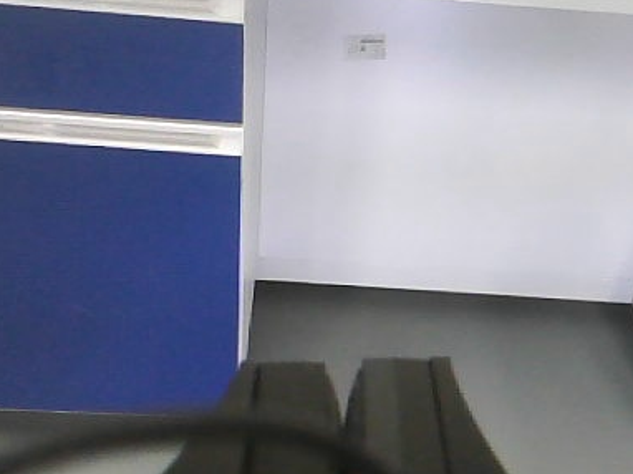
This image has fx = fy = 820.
Camera distance of the surface at (297, 277) (millimeters)?
Maybe 1456 millimeters.
I want to know how far the surface at (428, 229) is from the camera. In millimeters, please.
About 1382 millimeters from the camera.
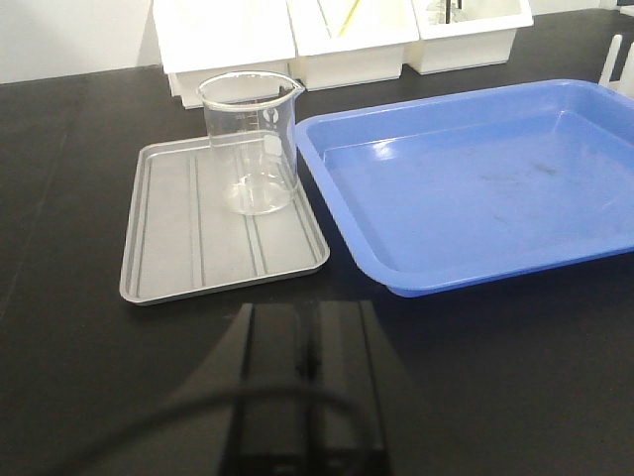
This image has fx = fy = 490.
Camera distance of the grey tray at (169, 248) (millimeters)?
Maybe 384 millimeters.
I want to know how far the blue tray at (475, 189) is from the camera. In millimeters, please.
About 425 millimeters from the camera.
